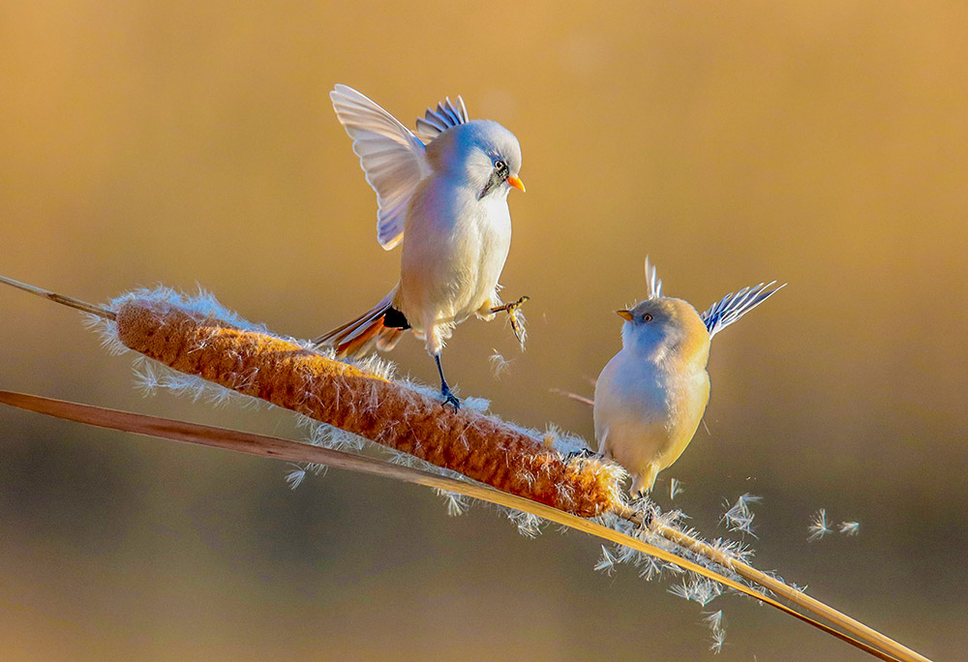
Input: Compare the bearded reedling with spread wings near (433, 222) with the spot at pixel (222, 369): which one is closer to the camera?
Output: the spot at pixel (222, 369)
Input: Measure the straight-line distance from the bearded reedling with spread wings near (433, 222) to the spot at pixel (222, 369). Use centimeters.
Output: 8.7 centimeters
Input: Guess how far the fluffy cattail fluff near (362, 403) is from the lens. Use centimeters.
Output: 30.4 centimeters
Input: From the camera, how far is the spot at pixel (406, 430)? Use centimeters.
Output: 30.7 centimeters
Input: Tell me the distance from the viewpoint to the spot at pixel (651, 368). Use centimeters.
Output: 32.0 centimeters
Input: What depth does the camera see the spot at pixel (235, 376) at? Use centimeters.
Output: 29.8 centimeters
